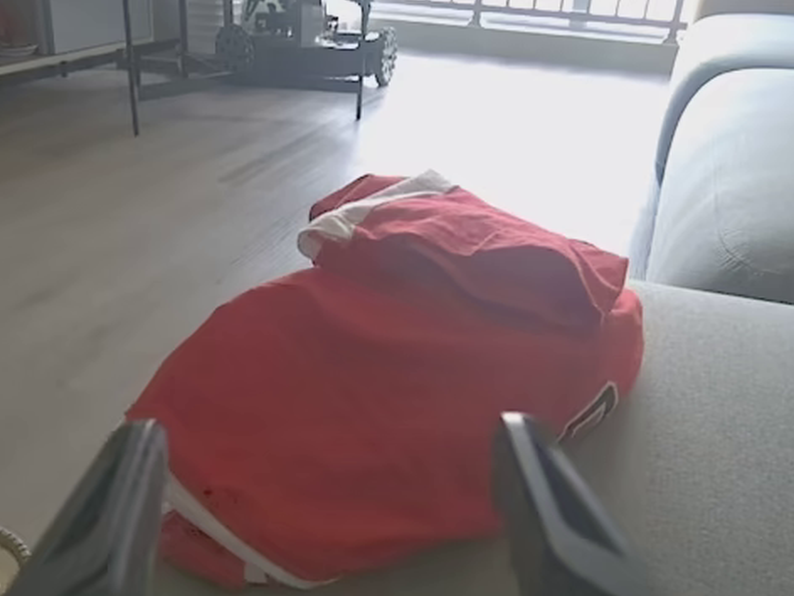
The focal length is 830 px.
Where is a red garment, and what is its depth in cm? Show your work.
Pixel: (453, 322)
Endpoints: (203, 575), (541, 229)
Apparent size = √((541 − 203)² + (575 − 229)²) = 484 px
Physical size ≈ 18.8 cm
Depth = focal length × physical size ÷ apparent size = 830 × 18.8 ÷ 484 = 32.2 cm
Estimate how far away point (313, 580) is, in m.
0.292
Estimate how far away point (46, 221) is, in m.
1.617
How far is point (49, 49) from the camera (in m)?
2.272
